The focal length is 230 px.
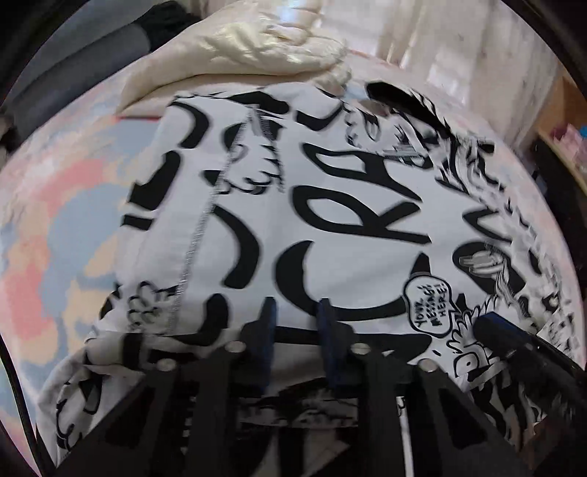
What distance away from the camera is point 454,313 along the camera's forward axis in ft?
0.40

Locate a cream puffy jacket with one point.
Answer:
[239, 55]

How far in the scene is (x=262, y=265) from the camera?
0.12 m

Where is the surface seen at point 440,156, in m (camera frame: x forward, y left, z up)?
(0.255, -0.211, 0.132)

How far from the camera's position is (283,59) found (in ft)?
0.60

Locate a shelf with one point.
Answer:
[565,121]

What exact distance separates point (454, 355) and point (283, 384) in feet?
0.36

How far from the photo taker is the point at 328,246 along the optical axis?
13.8cm

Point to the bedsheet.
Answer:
(55, 219)

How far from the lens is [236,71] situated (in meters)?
0.20

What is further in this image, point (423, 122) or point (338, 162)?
point (423, 122)

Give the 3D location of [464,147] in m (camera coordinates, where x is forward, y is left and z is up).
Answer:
(0.274, -0.292, 0.173)

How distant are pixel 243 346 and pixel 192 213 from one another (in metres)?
0.09

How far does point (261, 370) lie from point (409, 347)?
3.56 inches

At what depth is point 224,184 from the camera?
141mm

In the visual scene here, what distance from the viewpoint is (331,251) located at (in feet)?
0.45

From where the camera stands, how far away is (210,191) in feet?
0.45

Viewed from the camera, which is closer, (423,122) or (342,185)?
(342,185)

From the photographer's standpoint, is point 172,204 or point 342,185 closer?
point 172,204

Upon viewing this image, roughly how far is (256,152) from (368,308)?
13.7cm
